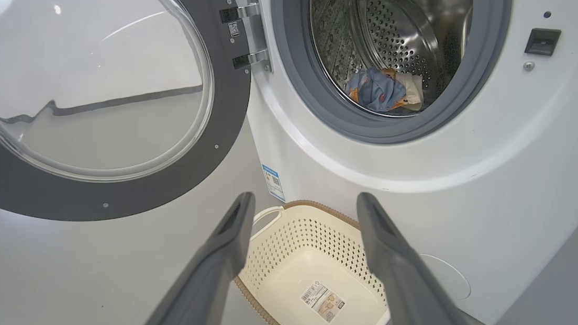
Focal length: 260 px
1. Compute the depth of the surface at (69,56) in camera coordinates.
Approximately 31.5 cm.
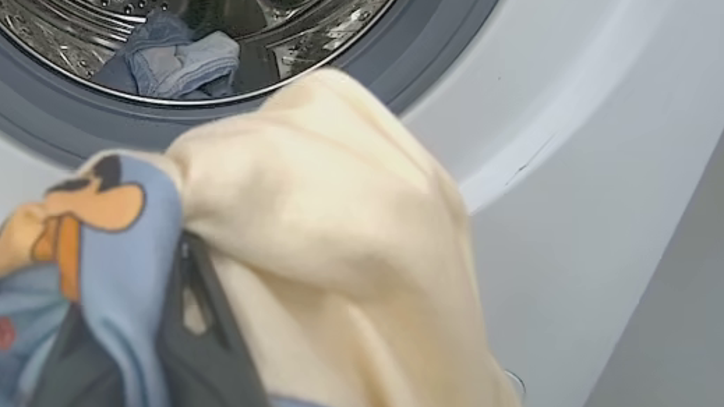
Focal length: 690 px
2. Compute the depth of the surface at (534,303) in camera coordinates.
Approximately 48.6 cm.
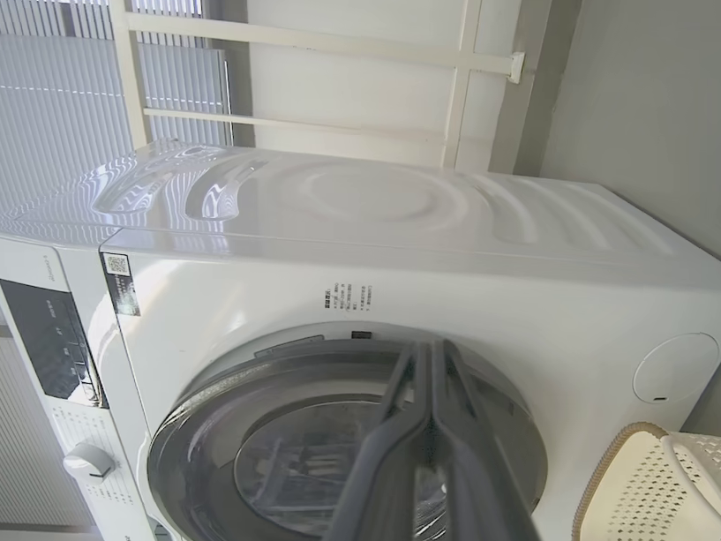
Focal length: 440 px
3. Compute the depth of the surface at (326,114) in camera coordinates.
Approximately 112.8 cm.
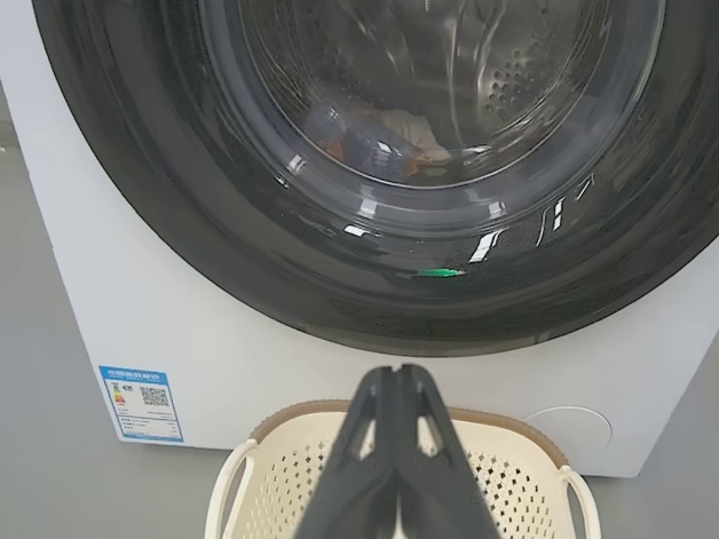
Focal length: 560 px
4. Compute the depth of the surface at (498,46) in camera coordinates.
Approximately 36.4 cm.
